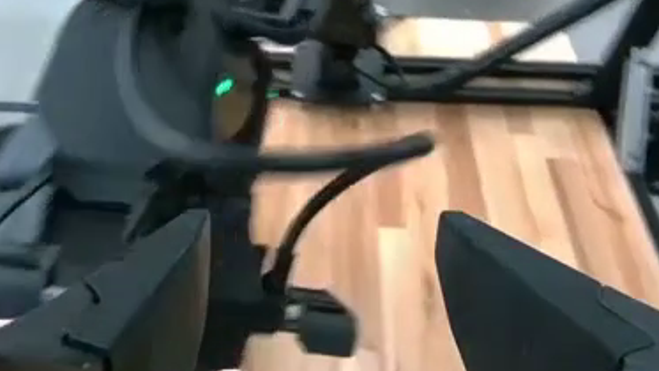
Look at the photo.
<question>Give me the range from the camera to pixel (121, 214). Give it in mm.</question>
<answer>462</answer>
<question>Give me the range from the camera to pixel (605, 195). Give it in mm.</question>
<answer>749</answer>
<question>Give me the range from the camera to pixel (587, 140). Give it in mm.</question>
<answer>803</answer>
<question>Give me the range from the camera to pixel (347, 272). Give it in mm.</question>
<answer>657</answer>
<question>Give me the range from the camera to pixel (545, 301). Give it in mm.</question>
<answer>74</answer>
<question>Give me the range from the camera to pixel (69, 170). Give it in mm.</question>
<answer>458</answer>
